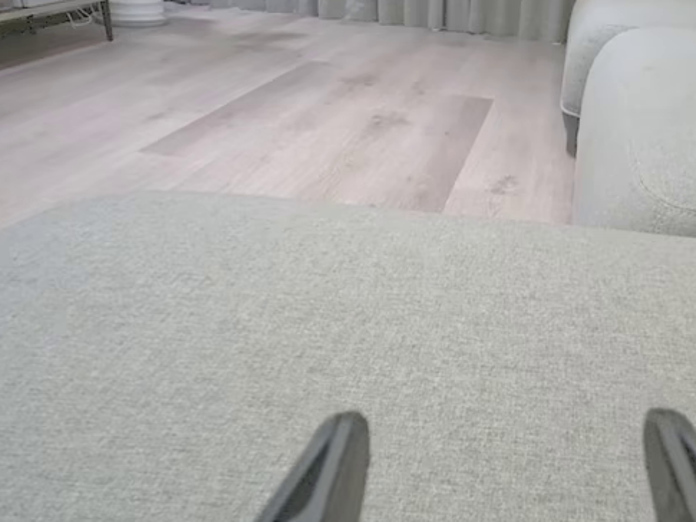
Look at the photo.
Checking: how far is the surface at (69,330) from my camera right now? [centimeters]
31.6 cm
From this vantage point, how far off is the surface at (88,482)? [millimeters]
228 mm
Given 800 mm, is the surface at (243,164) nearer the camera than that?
No
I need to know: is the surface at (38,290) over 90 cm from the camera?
No
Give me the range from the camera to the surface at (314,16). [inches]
147.4 in
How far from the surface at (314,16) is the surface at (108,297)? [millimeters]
3608 mm
